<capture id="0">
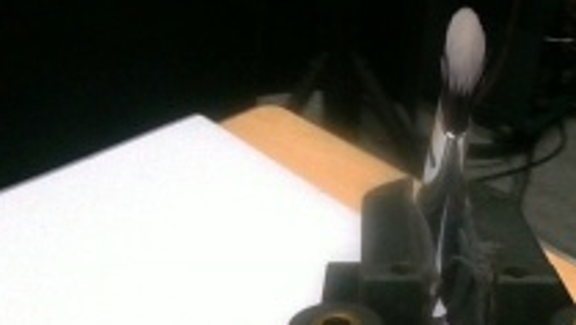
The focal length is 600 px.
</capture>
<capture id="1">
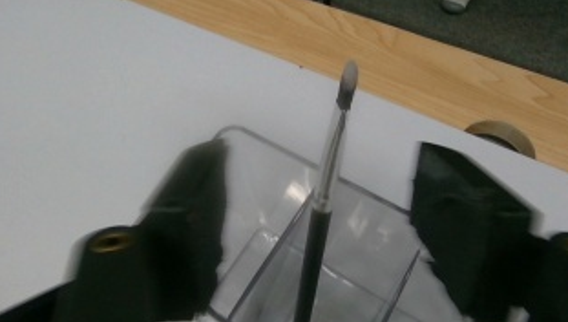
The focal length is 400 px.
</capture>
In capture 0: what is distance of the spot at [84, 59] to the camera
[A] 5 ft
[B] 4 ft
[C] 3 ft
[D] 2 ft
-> B
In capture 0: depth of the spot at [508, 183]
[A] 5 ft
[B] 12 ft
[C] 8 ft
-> A
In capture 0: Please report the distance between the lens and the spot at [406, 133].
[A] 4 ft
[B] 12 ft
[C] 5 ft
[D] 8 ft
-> C
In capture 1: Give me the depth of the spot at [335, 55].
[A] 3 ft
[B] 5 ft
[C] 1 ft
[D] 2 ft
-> C
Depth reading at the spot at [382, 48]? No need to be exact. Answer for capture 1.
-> 1 ft
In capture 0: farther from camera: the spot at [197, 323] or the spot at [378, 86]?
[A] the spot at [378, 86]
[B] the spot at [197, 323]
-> A
